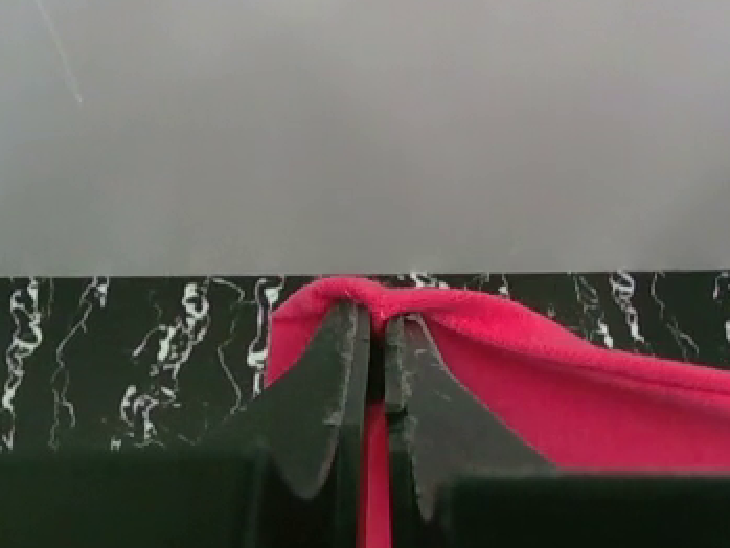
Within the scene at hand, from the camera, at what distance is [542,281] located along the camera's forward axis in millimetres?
872

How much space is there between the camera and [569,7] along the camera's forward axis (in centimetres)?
61.3

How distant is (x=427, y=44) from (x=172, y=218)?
0.979ft

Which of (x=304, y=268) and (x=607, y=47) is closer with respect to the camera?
(x=607, y=47)

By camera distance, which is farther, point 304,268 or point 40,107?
point 304,268

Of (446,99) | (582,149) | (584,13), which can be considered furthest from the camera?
(582,149)

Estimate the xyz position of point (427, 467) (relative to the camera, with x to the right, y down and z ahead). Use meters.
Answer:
(0.006, 0.018, 0.077)

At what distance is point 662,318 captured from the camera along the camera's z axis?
85.1 centimetres

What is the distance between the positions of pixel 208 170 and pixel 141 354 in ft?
0.62

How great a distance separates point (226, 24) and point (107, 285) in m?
0.33

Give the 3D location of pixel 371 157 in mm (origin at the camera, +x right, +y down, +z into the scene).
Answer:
(6, -104, 727)

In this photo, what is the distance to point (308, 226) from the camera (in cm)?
79.7

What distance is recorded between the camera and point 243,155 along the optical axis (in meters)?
0.72

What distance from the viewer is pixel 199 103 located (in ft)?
2.19

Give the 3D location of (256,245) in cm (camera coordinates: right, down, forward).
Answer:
(-10.7, -2.9, 81.5)

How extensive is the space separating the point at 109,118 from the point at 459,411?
0.64 metres

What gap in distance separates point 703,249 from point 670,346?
4.76 inches

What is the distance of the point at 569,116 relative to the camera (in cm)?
70.4

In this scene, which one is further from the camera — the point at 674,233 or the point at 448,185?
the point at 674,233

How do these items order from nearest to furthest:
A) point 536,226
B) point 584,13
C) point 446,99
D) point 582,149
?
point 584,13 < point 446,99 < point 582,149 < point 536,226

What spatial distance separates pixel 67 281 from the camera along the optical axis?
2.709 feet

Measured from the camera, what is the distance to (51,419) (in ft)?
2.40
